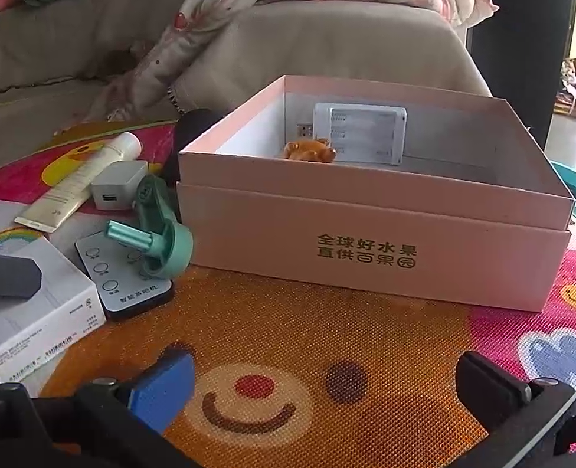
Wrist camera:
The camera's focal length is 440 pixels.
The estimated depth of the point at x=345, y=318 from the camera is 21.1 centimeters.
The point at x=125, y=414 is at a depth of 7.7 centimeters.
The point at x=38, y=49 sits 110.8 centimeters from the camera.
The point at x=555, y=248 sits 18.7 centimeters from the camera.
The distance between the lens and the point at x=455, y=278 is 20.9 centimeters.
The camera is separated from the point at x=165, y=312 by 21.6 centimeters.
